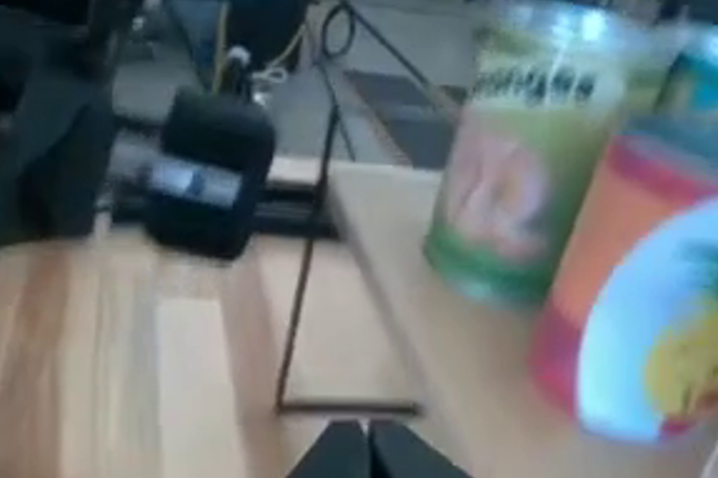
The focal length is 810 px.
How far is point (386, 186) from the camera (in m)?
0.40
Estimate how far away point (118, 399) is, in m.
0.46
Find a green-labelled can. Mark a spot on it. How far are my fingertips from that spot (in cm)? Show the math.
Where the fingertips would meet: at (359, 455), depth ~ 10.9 cm
Green-labelled can: at (576, 63), depth ~ 27.3 cm
Ahead = object depth - fingertip depth = 27.3 - 10.9 = 16.4 cm
Right of the fingertips ~ 9.0 cm
Down from the fingertips ~ -10.6 cm
Distance = sqrt(ahead**2 + right**2 + down**2) = sqrt(16.4**2 + 9.0**2 + (-10.6)**2) = 21.5 cm
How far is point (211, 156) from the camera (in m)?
0.30
